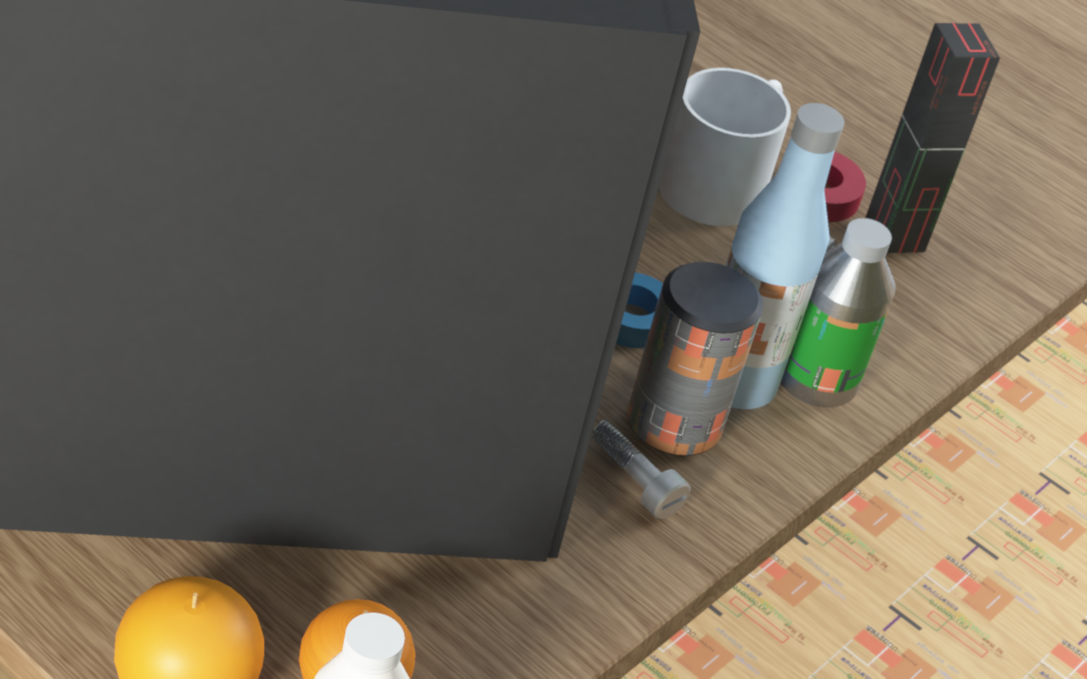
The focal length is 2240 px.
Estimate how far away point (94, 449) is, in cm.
130.4
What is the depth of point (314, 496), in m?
1.346
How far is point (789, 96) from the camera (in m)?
1.814
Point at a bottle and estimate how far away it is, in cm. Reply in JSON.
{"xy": [842, 318], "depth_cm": 149.6}
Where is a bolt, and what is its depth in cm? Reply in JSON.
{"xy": [655, 483], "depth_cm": 143.2}
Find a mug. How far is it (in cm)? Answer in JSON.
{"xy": [719, 158], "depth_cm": 163.3}
